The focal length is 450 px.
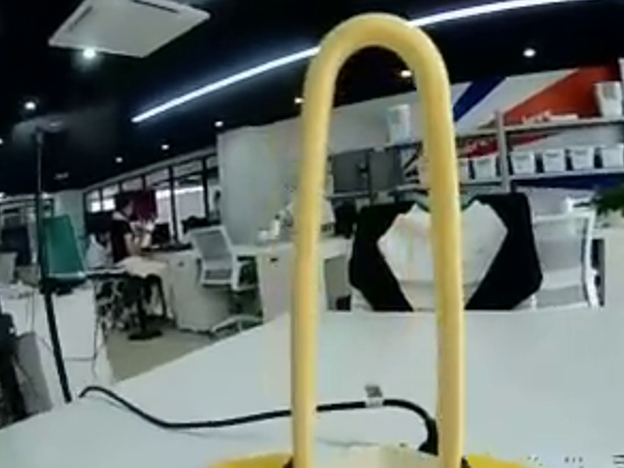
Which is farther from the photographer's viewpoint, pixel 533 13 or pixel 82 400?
pixel 533 13

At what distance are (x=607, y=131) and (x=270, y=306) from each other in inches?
147.95

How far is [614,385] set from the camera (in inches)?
16.62

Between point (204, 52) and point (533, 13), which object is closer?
point (533, 13)

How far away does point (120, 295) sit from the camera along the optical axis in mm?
4496

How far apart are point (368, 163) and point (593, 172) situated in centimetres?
232.5

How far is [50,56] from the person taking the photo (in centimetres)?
354.7

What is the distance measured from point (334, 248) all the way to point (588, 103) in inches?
124.14

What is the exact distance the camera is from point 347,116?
17.962 ft

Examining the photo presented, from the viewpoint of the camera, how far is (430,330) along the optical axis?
2.673 feet

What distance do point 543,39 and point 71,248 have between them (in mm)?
4665

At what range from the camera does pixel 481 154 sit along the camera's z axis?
4.687m

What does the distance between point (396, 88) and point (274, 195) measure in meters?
1.950

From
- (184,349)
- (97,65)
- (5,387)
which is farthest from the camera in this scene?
(97,65)

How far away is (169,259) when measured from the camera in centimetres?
420.5

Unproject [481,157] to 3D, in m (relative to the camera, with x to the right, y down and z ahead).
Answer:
(1.845, -0.866, 4.652)

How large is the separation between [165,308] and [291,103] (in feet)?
9.118

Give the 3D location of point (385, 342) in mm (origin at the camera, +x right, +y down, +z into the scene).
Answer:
(128, 192, 770)

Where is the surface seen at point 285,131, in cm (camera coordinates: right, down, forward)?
(-34.5, -125.7, 543.9)

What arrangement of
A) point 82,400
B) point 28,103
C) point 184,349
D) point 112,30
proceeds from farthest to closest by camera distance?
1. point 28,103
2. point 184,349
3. point 112,30
4. point 82,400

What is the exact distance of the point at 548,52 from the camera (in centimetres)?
423.1

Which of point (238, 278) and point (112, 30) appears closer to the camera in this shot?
point (112, 30)

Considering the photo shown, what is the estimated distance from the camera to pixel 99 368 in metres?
1.864
